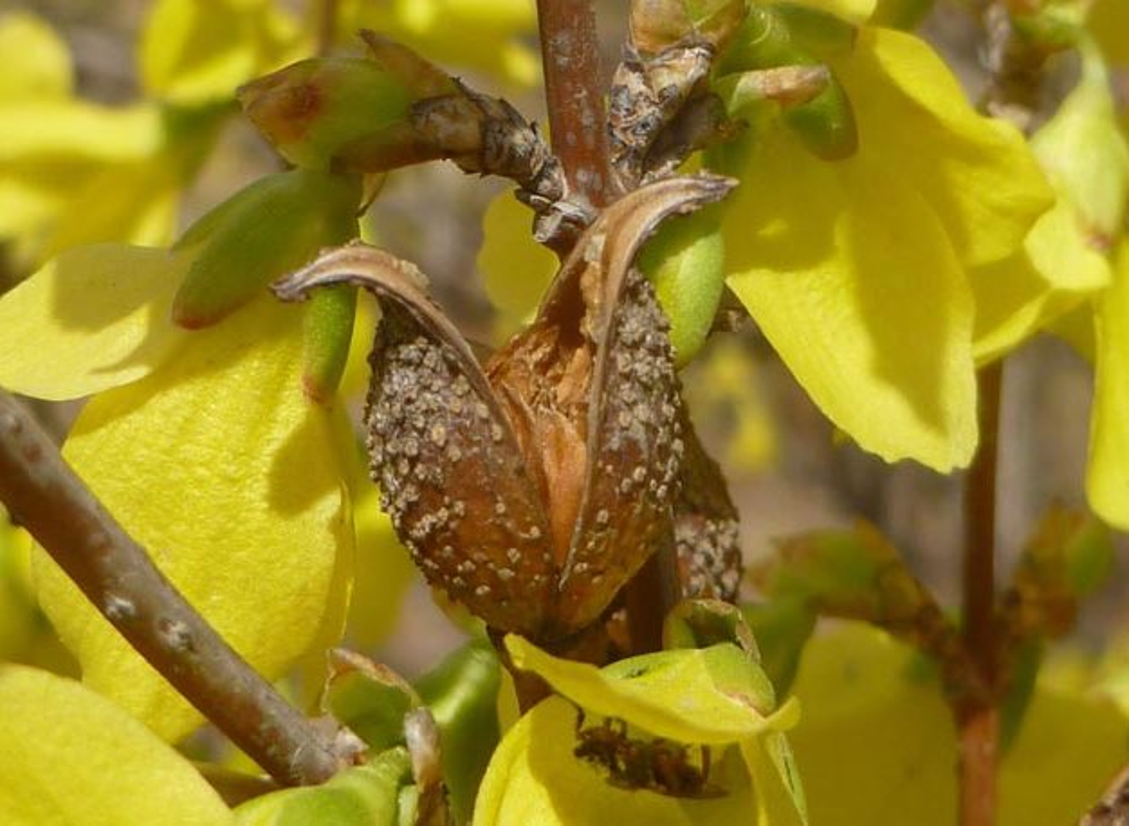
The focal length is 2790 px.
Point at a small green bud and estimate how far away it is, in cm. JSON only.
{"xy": [345, 110], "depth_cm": 8.0}
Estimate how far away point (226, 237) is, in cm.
8.5
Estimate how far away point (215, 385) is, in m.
0.09
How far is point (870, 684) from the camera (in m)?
0.11
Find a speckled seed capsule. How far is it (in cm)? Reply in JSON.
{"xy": [529, 424], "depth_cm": 7.8}
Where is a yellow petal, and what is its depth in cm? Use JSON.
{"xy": [217, 507], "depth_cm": 8.6}
